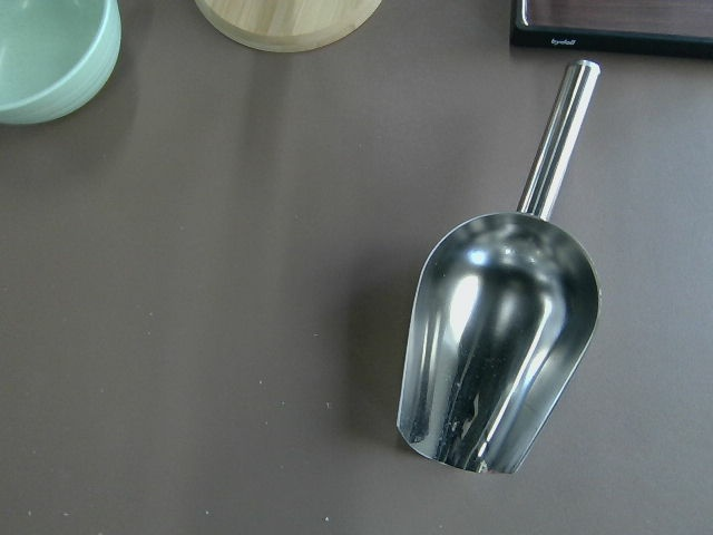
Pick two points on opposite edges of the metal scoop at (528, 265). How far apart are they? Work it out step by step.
Real size ≈ 8.6 cm
Endpoints: (437, 244), (596, 281)
Size in pixels = √((596 - 437)² + (281 - 244)²) = 163 px
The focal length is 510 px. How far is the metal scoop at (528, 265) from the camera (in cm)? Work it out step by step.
Distance from the camera = focal length × real size / size in pixels = 510 × 8.6 / 163 = 26.9 cm
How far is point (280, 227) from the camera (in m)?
0.334
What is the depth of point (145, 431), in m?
0.312
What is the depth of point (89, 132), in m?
0.355
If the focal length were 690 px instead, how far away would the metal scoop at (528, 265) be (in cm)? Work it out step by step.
Distance from the camera = focal length × real size / size in pixels = 690 × 8.6 / 163 = 36.4 cm
